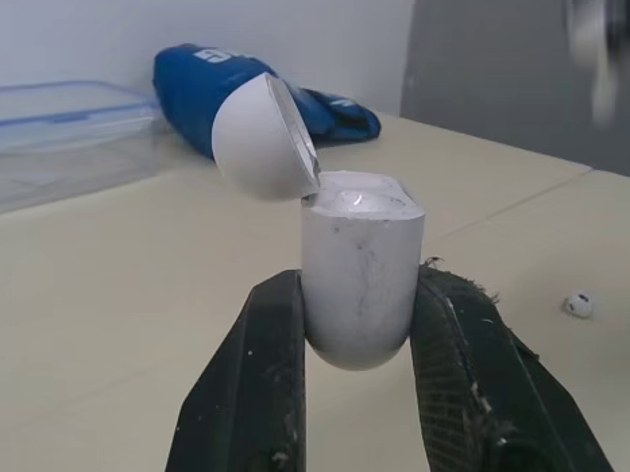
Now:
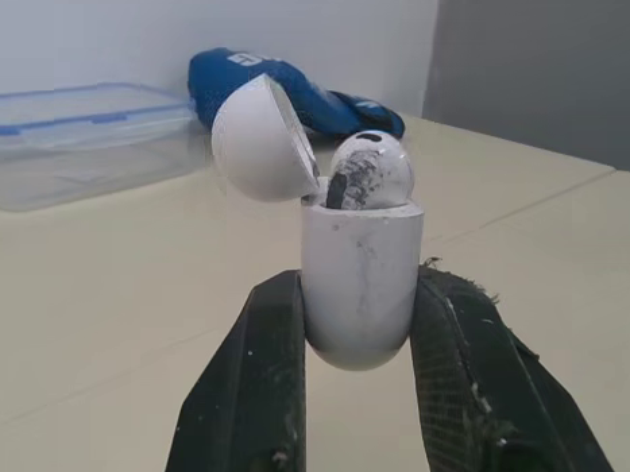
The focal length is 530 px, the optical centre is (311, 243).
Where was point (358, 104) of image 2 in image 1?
[333, 102]
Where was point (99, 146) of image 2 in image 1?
[56, 147]
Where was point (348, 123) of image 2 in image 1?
[323, 122]
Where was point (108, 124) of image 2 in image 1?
[66, 124]
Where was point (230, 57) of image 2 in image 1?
[196, 53]
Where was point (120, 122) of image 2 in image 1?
[79, 121]
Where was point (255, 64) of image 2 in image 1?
[223, 60]
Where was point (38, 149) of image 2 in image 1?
out of view
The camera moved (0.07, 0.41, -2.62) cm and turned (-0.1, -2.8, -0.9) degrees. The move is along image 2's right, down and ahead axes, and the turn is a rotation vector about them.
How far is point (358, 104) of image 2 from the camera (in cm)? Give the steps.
Same point in image 1: (333, 102)
Lens distortion: small
Corrected for the turn = (333, 102) rotated by (0.1, 2.8, 0.9) degrees = (361, 101)
Shift in x = 361 − 358 = 3 px, too small to triangulate
Depth ≈ 76.5 cm
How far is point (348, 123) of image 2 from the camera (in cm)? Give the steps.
Same point in image 1: (323, 122)
Lens distortion: small
Corrected for the turn = (323, 122) rotated by (0.1, 2.8, 0.9) degrees = (351, 121)
Shift in x = 351 − 348 = 3 px, too small to triangulate
Depth ≈ 73.9 cm
